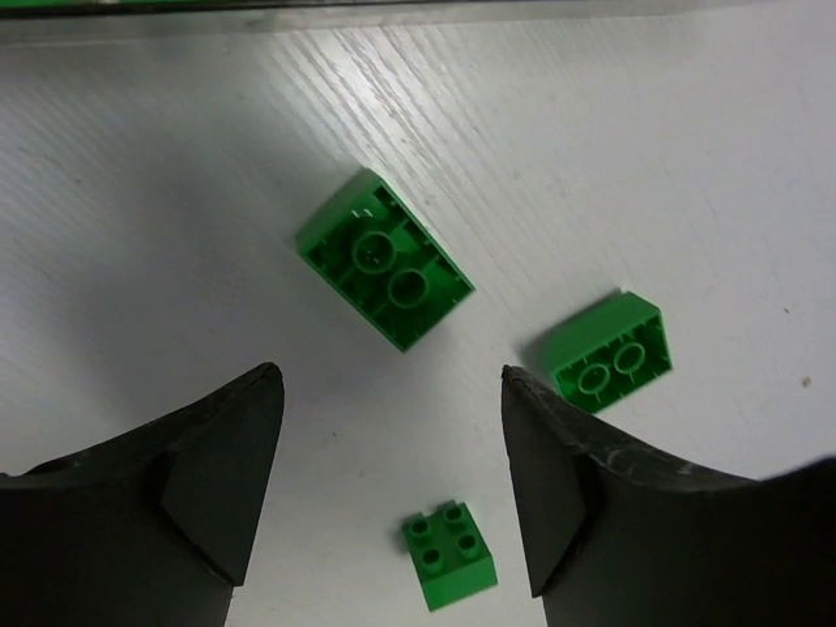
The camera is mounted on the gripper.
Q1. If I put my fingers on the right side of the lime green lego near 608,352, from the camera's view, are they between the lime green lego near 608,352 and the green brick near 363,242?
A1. no

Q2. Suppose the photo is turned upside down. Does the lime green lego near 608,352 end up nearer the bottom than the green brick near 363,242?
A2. no

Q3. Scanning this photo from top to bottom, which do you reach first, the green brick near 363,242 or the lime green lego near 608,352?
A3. the green brick

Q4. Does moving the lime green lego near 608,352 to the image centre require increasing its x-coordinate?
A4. no

